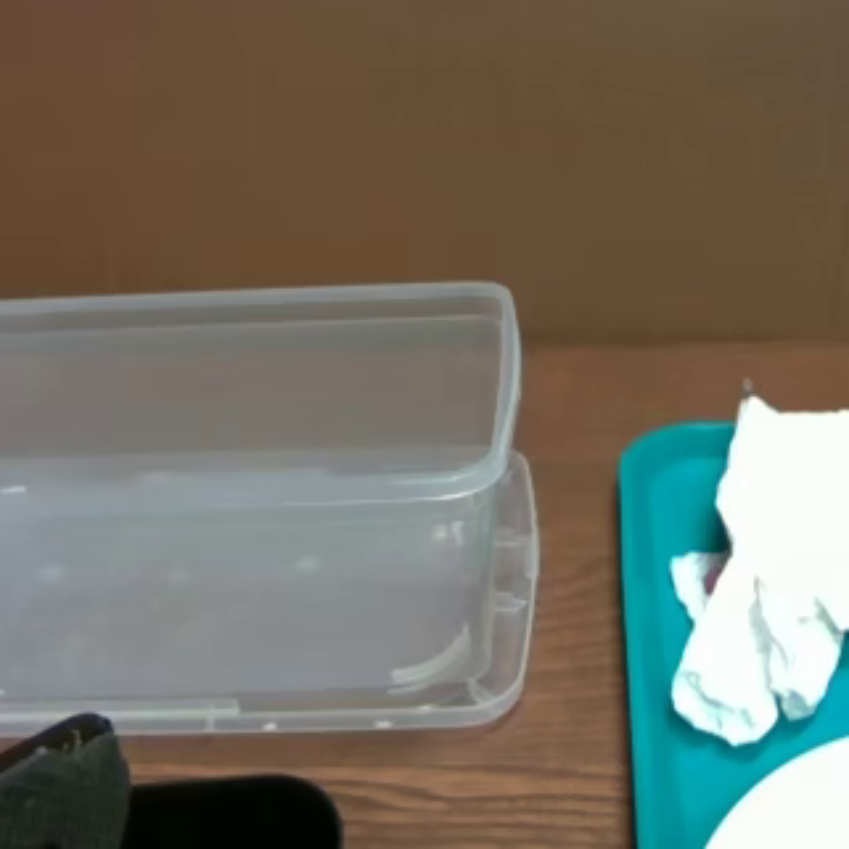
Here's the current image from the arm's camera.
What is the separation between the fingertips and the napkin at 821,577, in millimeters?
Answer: 255 mm
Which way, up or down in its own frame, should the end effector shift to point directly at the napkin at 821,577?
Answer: down
